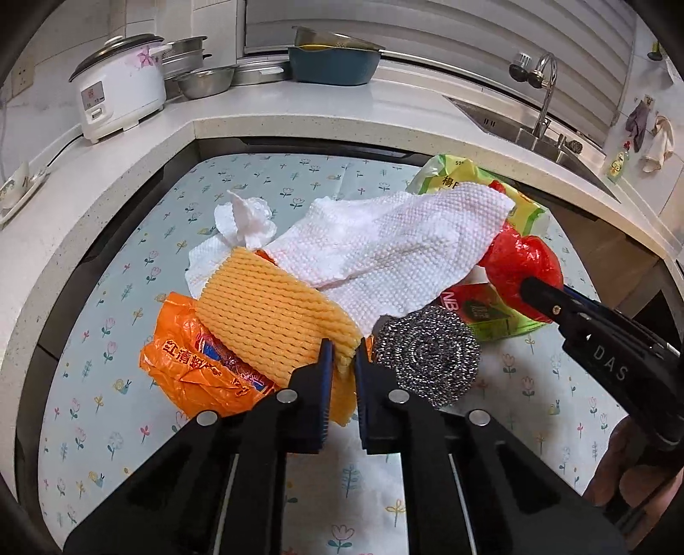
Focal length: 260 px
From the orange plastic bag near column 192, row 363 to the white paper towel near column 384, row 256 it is 0.155 meters.
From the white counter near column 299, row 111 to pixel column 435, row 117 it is 0.271 meters.
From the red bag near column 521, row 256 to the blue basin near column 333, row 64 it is 0.658 meters.
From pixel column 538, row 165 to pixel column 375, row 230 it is 0.435 meters.
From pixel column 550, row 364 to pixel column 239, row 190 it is 0.432 meters.
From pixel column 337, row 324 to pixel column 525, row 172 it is 0.471 meters.
